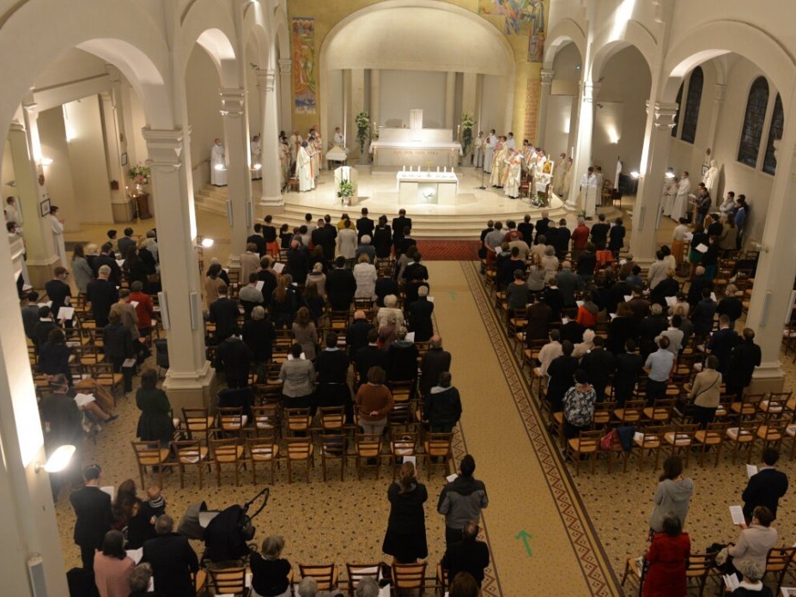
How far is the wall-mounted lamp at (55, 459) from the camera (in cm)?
598.8
